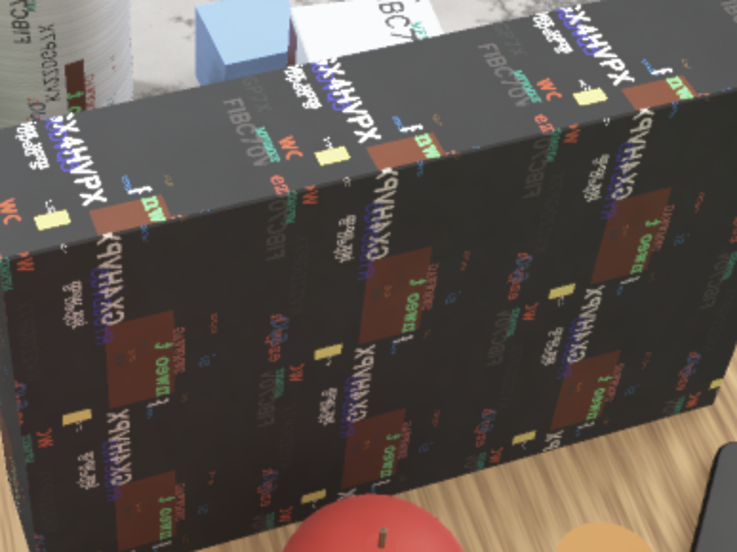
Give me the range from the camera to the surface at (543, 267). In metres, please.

0.586 m

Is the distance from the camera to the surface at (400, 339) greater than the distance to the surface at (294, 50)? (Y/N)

N

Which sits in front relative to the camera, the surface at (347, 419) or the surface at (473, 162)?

the surface at (473, 162)

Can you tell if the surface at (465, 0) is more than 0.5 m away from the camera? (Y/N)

Y

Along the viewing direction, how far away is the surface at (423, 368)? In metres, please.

0.605 m

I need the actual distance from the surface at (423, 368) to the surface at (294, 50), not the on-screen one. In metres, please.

0.205 m

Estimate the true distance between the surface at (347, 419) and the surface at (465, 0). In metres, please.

0.334 m

